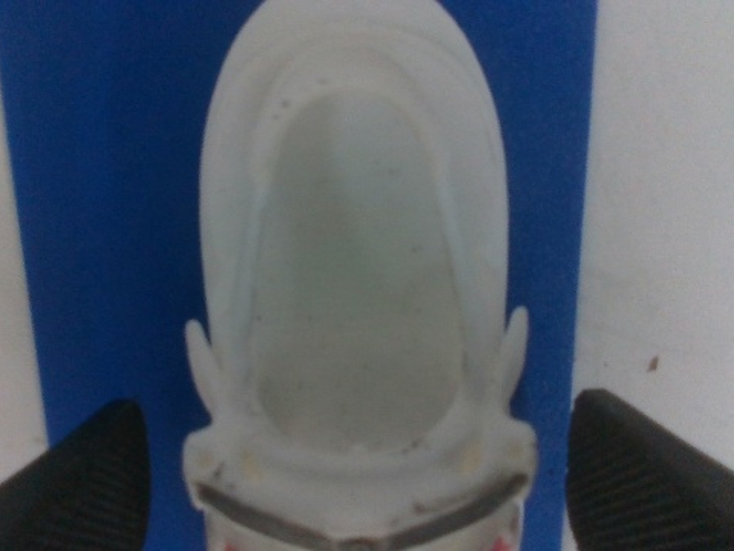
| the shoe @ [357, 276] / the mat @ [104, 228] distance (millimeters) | 48 |
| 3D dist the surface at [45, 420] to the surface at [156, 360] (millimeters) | 27 |
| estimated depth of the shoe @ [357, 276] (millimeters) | 129 |
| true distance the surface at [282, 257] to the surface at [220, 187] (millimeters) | 17 |
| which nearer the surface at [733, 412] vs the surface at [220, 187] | surface at [220, 187] |
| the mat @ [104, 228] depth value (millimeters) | 128 |
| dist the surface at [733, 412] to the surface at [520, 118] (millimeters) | 75 |
